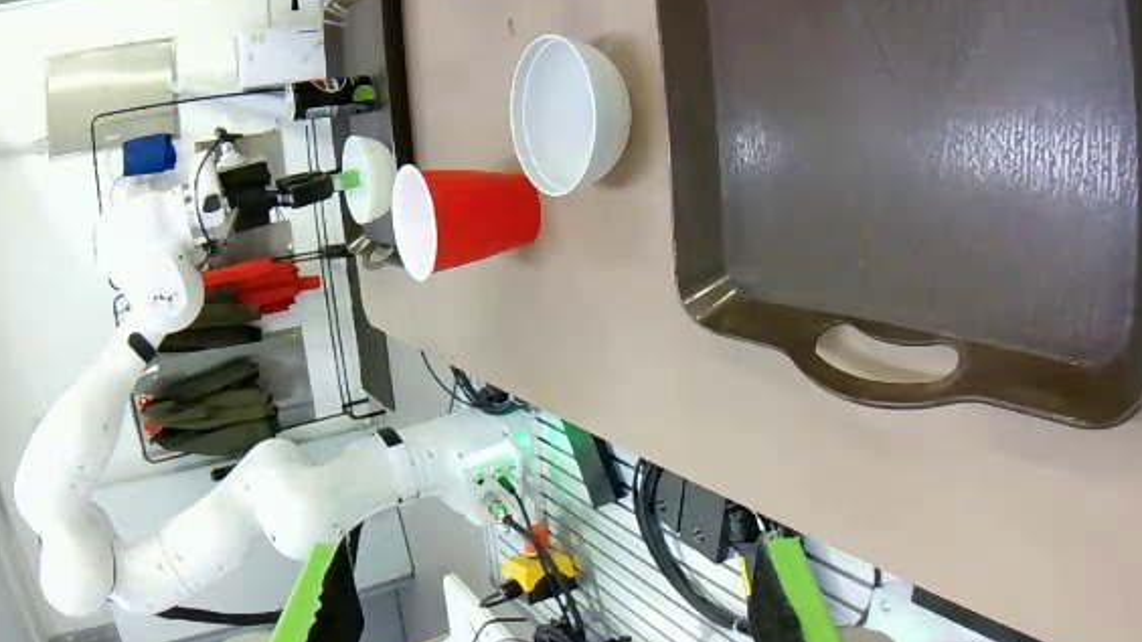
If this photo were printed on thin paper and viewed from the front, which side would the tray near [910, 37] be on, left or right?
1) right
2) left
1) right
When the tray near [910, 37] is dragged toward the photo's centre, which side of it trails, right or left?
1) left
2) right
2) right
